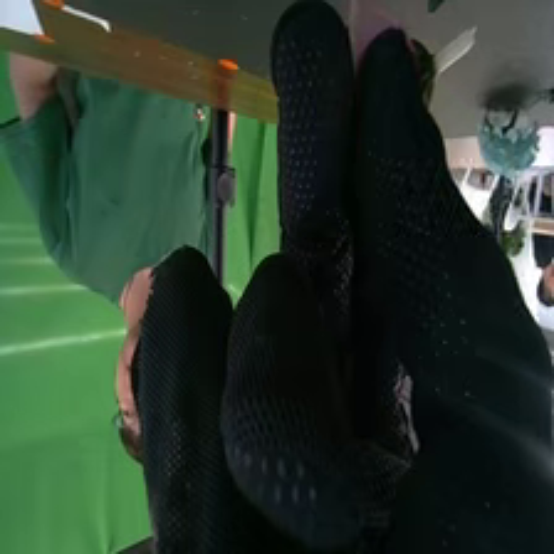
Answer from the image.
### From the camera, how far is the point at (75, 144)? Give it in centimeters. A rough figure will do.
That's 56 cm.

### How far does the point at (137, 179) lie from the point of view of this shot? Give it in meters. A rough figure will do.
Estimated at 0.61 m.

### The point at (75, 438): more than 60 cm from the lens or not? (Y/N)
Y

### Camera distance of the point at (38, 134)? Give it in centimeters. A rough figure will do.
Its depth is about 54 cm.

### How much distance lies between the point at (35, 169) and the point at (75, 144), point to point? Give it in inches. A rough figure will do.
It comes to 3 in.

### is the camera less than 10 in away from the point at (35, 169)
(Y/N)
N

